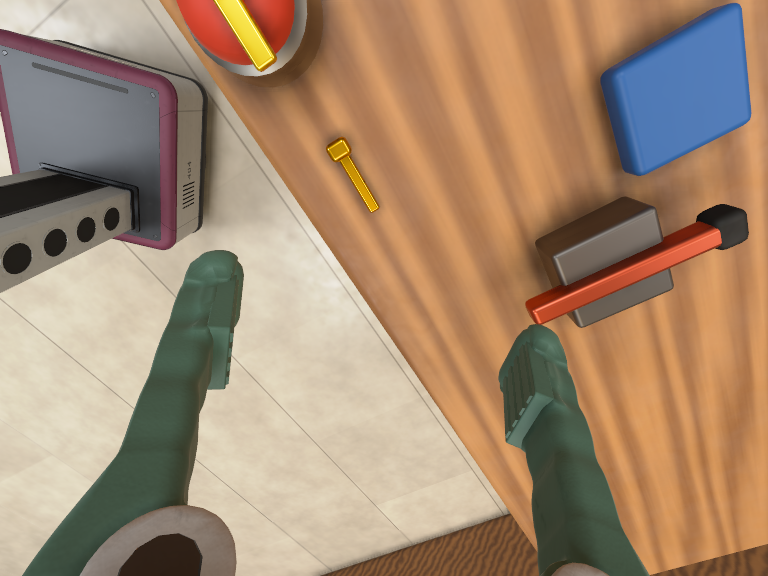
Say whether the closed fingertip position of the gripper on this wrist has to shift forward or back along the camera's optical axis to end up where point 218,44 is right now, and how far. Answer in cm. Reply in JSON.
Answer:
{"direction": "forward", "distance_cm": 10.6}

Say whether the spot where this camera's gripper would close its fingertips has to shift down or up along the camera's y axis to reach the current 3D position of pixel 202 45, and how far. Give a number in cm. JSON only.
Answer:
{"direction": "up", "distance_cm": 19.4}

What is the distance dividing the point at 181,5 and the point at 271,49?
6.5 centimetres

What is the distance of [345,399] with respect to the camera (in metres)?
1.528

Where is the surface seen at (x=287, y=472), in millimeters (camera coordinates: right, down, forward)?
(-470, 898, 1738)

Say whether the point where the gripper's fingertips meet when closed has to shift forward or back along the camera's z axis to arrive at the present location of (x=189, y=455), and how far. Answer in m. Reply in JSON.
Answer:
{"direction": "back", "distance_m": 0.070}

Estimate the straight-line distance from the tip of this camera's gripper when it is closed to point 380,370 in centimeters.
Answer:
136.2

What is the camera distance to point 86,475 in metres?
1.734

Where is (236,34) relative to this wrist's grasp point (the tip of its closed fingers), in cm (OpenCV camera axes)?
(-9.2, -17.2, 9.0)

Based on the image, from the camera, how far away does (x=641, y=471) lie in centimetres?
56.4

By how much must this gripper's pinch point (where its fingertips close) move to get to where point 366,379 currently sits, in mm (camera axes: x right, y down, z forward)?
(-71, 366, 1344)

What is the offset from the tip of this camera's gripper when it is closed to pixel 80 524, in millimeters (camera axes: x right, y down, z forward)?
(-41, 20, -86)

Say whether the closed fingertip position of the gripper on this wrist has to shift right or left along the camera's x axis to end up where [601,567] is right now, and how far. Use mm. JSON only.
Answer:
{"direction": "right", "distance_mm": 40}

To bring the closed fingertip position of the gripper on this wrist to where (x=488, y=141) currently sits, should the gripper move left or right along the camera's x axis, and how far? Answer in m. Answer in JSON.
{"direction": "right", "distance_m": 0.101}

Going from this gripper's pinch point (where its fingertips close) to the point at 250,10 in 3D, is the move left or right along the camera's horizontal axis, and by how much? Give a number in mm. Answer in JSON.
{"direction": "left", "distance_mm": 84}

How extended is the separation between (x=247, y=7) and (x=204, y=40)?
1.63 inches

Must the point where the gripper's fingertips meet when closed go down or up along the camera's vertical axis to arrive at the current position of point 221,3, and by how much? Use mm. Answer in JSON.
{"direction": "up", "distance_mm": 186}

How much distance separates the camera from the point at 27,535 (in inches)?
76.92

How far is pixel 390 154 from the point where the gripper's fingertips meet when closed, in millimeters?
255
